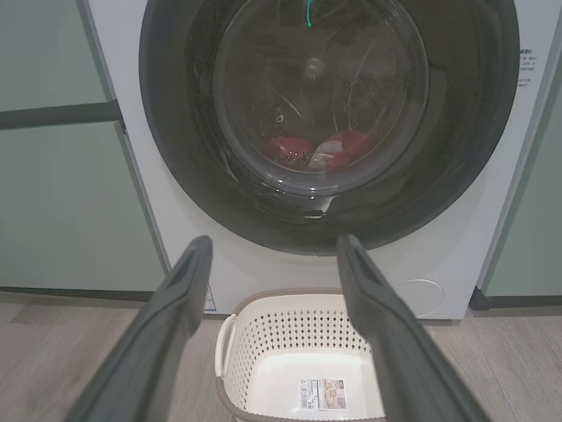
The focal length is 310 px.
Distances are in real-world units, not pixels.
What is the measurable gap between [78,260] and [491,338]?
93.8 centimetres

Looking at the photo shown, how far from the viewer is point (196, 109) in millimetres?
472

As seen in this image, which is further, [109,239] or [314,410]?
[109,239]

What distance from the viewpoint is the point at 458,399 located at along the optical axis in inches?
2.03

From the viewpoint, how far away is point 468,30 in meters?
0.374

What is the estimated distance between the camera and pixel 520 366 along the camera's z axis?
0.583 metres

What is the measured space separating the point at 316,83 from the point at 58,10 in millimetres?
387

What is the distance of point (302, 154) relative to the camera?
22.84 inches

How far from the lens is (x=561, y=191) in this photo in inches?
19.89

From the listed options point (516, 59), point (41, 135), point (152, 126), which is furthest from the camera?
point (41, 135)

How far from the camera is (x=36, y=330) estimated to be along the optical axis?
2.558 ft

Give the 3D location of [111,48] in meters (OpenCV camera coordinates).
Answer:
(-0.245, -0.235, 0.460)

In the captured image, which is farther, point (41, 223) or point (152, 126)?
point (41, 223)

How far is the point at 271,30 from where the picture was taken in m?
0.449

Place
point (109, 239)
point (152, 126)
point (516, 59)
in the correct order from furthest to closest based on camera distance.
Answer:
point (109, 239), point (152, 126), point (516, 59)

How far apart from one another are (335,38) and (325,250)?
12.68 inches

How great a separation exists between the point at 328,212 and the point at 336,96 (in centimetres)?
18.4

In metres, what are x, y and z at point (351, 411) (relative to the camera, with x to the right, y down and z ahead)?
(0.127, 0.359, 0.534)

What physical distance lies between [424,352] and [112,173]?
626 millimetres

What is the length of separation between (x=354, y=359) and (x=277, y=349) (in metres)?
0.162

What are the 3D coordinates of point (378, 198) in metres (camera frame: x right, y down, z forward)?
(0.157, -0.020, 0.503)

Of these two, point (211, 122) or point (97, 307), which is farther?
point (97, 307)

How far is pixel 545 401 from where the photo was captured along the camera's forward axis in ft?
1.701
